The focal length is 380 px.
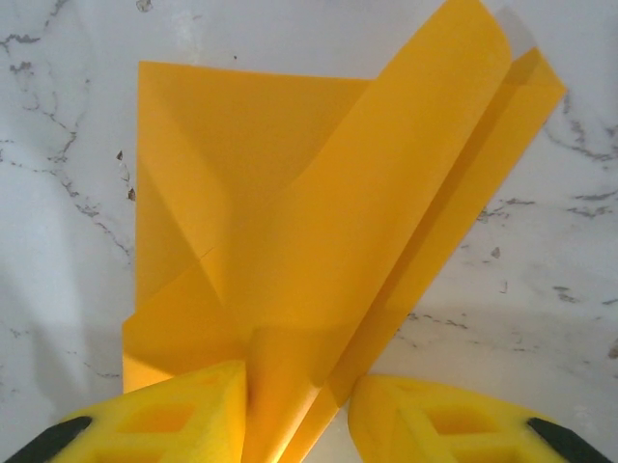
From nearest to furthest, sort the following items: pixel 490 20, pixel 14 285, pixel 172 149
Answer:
pixel 490 20
pixel 172 149
pixel 14 285

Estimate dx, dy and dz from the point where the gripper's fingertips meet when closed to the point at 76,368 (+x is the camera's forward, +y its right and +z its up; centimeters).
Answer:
(1.5, -6.7, -0.3)

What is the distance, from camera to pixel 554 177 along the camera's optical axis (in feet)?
0.238

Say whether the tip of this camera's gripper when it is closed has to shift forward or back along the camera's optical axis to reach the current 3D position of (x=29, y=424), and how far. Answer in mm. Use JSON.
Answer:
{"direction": "forward", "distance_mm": 23}

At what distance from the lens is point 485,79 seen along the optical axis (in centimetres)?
6.7

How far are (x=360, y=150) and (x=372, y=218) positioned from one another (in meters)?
0.014

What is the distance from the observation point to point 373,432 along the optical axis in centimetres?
8.0

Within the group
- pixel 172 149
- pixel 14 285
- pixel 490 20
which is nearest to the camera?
pixel 490 20

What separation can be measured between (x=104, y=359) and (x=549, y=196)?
11.6cm

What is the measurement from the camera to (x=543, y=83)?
0.230 ft

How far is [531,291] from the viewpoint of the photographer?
7.6cm

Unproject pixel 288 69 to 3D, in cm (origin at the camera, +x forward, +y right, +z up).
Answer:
(8.1, -0.4, 3.5)

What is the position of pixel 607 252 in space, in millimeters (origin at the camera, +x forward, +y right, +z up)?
(72, 57, -3)

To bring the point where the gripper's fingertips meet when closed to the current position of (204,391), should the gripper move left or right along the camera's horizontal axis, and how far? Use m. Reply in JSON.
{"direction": "left", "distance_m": 0.021}

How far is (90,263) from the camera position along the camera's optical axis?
102 mm

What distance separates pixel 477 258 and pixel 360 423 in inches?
1.77

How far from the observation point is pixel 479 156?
0.073 meters

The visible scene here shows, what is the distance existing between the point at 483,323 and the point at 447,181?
0.031 m

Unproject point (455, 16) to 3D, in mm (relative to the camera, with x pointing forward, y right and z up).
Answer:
(68, 27, 40)

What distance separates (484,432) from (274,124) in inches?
2.81

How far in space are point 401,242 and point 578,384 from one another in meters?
0.047

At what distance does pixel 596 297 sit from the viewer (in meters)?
0.074

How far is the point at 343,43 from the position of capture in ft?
0.256

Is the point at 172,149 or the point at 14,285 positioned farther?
the point at 14,285

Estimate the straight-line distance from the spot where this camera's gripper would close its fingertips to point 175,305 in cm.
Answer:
3.9
